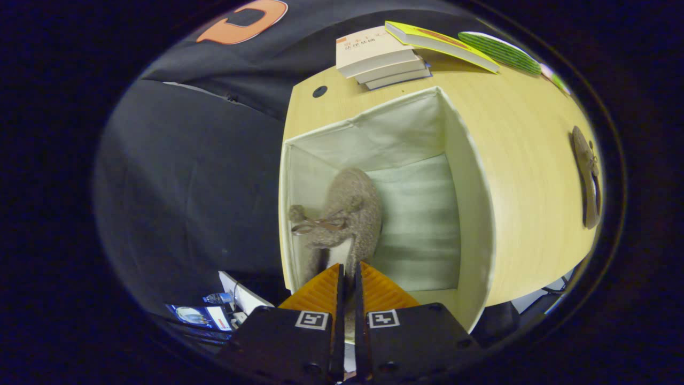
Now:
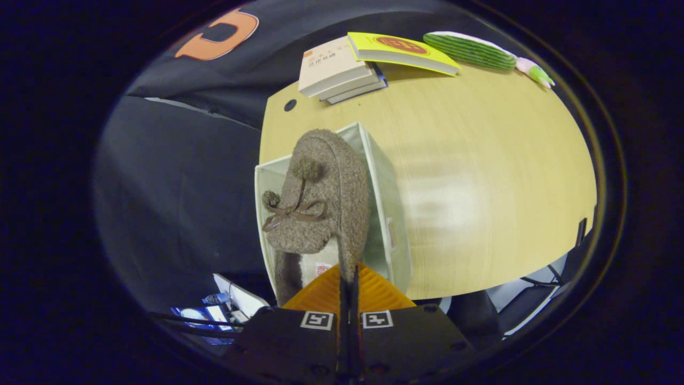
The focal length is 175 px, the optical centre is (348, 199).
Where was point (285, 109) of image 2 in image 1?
[314, 95]
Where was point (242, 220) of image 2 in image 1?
[256, 216]
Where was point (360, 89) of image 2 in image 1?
[404, 75]
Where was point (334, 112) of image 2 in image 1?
[373, 97]
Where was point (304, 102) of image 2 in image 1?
[337, 88]
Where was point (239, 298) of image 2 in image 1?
[244, 299]
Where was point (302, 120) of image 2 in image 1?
[333, 105]
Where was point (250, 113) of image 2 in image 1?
[271, 103]
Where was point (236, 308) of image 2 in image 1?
[240, 309]
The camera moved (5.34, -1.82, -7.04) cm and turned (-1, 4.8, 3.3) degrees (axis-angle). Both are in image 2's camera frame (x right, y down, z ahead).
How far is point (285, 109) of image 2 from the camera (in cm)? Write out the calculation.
In image 1: (314, 95)
Lens distortion: too large to triangulate
Depth by eye ≈ 52.3 cm
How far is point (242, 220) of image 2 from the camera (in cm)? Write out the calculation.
In image 1: (256, 216)
Lens distortion: too large to triangulate
Depth by eye ≈ 83.0 cm
